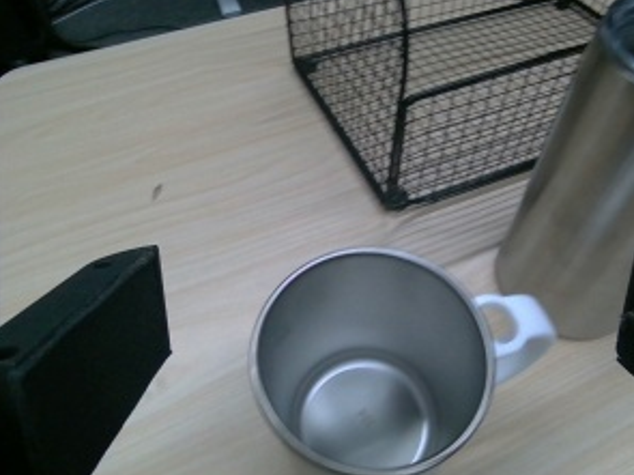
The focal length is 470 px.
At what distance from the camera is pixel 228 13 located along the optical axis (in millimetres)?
1706

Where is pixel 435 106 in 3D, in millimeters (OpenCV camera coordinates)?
(102, -112, 393)

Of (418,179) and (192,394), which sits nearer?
(192,394)

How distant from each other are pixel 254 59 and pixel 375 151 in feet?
0.570

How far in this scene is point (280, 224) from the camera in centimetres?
32.7

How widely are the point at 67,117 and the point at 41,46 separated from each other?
1473 millimetres

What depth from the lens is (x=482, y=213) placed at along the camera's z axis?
1.057ft

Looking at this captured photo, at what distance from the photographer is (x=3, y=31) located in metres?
1.473

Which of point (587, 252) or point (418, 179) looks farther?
point (418, 179)

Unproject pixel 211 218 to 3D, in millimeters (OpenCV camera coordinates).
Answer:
(-73, -14, 334)

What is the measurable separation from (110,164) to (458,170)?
0.880ft

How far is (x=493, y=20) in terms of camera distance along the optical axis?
47.6 centimetres

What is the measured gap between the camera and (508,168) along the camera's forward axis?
1.111 feet

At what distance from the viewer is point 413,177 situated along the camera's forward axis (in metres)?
0.344

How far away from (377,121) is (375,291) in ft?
0.714

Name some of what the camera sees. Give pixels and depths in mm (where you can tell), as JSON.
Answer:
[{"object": "mug", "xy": [368, 372], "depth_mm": 254}, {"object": "basket", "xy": [454, 91]}]

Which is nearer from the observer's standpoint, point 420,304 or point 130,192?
point 420,304

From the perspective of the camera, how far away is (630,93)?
0.511 feet
